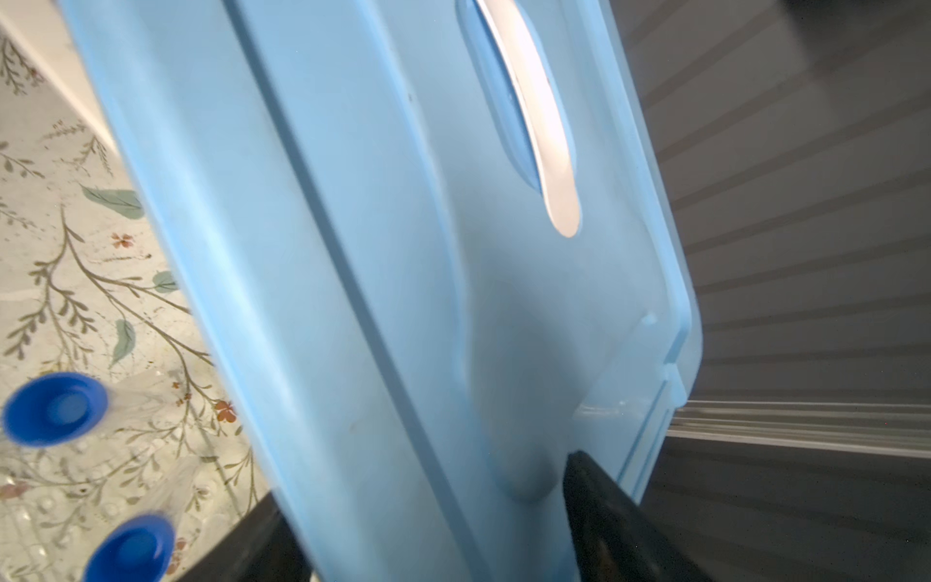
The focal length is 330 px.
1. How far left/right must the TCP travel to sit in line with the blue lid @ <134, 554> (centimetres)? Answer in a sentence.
The TCP must translate sideways to align with the blue lid @ <134, 554>, by 17.0 cm left.
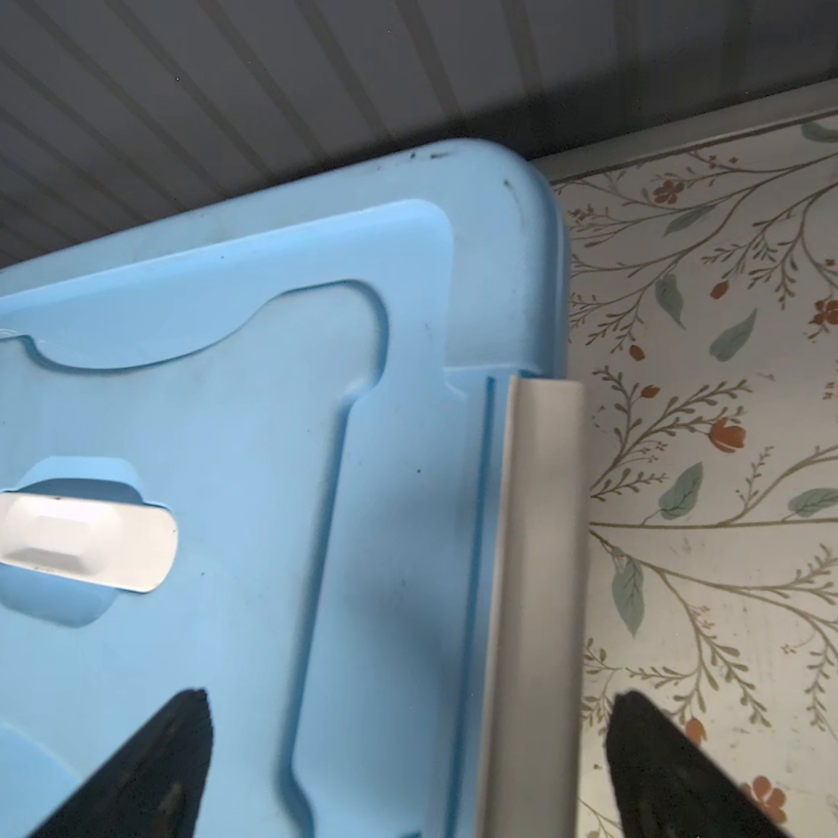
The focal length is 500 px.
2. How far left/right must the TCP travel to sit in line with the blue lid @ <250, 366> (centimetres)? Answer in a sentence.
The TCP must translate sideways to align with the blue lid @ <250, 366>, by 4.7 cm left.
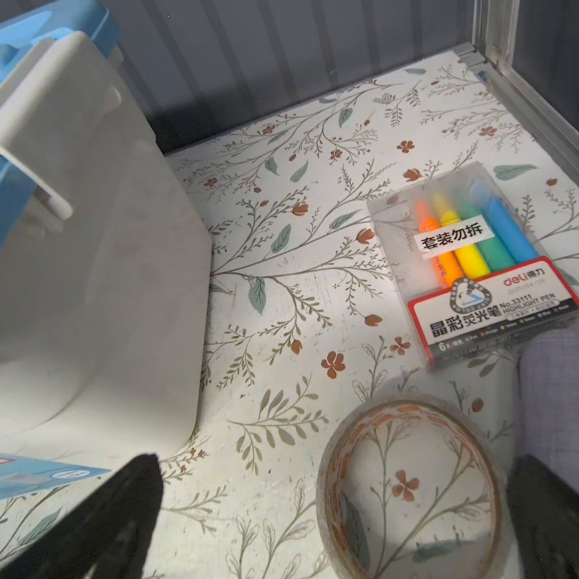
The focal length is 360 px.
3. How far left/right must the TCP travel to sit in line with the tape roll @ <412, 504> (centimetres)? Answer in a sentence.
The TCP must translate sideways to align with the tape roll @ <412, 504>, by 4.2 cm right.
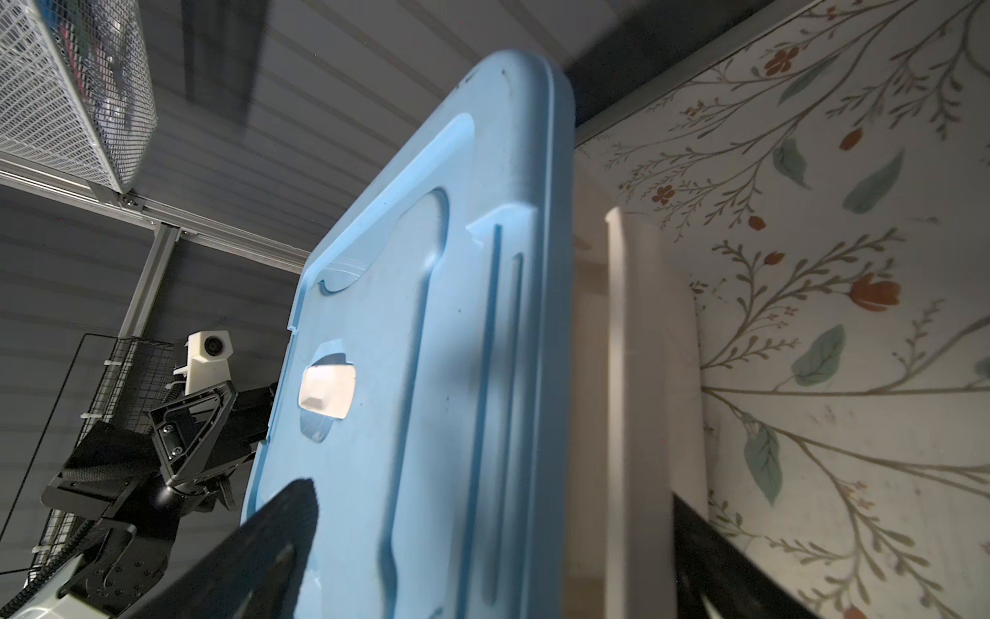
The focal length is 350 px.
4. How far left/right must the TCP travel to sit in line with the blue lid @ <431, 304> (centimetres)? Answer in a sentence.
The TCP must translate sideways to align with the blue lid @ <431, 304>, by 1.4 cm left.
